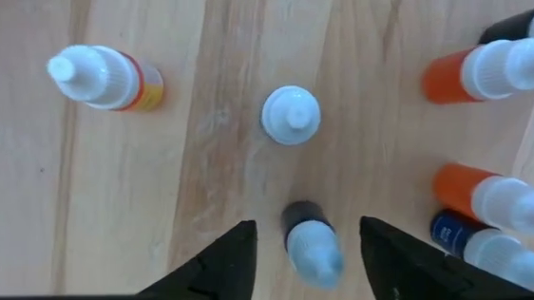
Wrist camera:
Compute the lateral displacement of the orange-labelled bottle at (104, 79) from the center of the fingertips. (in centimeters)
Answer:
About 5.5 cm to the left, I think.
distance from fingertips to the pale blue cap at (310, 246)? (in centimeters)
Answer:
I'd put it at 2.1 cm.
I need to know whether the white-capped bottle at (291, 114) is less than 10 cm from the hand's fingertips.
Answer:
yes
